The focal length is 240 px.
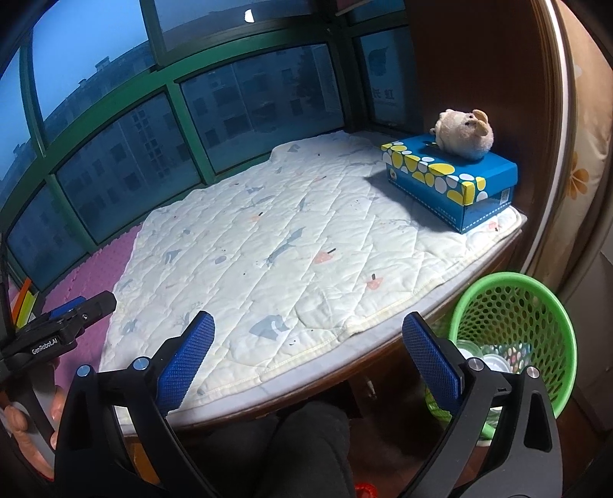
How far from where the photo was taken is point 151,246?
539 millimetres

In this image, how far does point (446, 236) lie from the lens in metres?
0.309

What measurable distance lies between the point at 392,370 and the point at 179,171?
871 millimetres

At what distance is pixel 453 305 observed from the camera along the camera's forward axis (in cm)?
27.7

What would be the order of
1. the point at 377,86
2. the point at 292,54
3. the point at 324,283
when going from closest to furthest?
the point at 324,283, the point at 292,54, the point at 377,86

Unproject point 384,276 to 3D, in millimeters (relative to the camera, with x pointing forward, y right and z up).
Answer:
(295, 99, -37)

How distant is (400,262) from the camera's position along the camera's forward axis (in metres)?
0.302

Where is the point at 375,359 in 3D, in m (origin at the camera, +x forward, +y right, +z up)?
(0.261, 0.083, -0.139)

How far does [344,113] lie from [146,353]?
0.991 m

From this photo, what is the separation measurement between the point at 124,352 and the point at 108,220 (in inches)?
27.17

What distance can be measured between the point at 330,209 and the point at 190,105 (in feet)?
2.044

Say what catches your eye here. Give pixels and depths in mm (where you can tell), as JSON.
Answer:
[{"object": "blue tissue box", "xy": [452, 184], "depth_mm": 272}, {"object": "green mesh wastebasket", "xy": [536, 302]}, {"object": "small beige plush toy", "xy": [464, 134], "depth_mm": 262}]

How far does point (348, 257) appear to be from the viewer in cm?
33.8

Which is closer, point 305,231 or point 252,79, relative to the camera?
point 305,231

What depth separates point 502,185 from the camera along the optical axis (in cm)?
26.4

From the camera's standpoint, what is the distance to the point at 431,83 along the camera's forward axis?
0.358 m

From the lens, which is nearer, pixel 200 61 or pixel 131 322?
pixel 131 322

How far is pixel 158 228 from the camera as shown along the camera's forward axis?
0.614 meters
